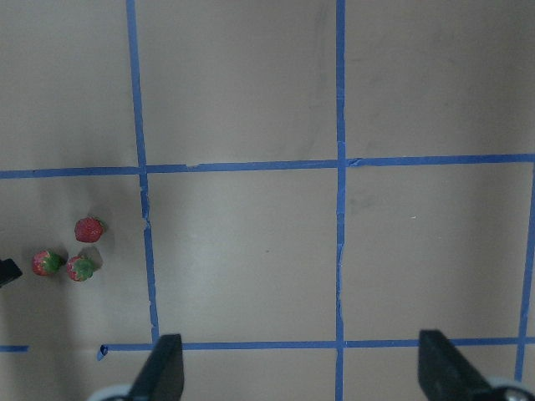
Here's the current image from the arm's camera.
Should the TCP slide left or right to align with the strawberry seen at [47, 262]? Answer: left
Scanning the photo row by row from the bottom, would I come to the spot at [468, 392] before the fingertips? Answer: yes
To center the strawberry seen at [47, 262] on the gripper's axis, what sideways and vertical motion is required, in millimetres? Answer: left 287 mm; down 49 mm
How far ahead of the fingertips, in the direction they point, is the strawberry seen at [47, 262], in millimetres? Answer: approx. 307 mm
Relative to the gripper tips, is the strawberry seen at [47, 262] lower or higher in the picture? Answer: higher
